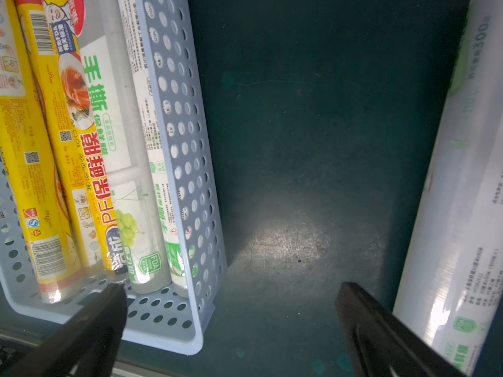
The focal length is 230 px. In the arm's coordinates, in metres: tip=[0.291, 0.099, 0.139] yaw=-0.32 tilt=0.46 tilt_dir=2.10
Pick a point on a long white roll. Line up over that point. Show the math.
Long white roll: pixel (474, 201)
Where the gripper would land: (277, 206)
Error right in the picture ≈ 0.119 m
Error up in the picture ≈ 0.029 m
Picture right, in the arm's axes = (cos(yaw), sin(yaw)) = (cos(-0.32), sin(-0.32)) = (0.949, -0.315)
Picture up, in the arm's axes = (-sin(yaw), cos(yaw)) = (0.315, 0.949)
Move = error right × picture right + error up × picture up = 0.119 × (0.949, -0.315) + 0.029 × (0.315, 0.949) = (0.122, -0.010) m
New position = tip + move = (0.291, 0.099) + (0.122, -0.010) = (0.413, 0.089) m
Length of the move = √(0.122² + (-0.010)²) = 0.122 m
Already lined up (within 0.02 m)? 0.122 ≥ 0.02, so no
